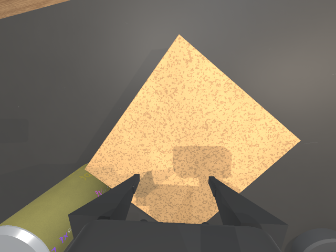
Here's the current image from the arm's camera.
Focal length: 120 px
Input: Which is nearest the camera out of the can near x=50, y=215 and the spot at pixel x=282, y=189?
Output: can near x=50, y=215
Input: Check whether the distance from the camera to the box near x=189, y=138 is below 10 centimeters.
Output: No.
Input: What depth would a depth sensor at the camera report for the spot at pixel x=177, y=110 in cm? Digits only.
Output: 15.9
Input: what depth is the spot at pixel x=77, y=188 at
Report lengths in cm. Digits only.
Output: 16.5
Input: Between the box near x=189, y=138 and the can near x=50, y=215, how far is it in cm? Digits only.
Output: 17.2
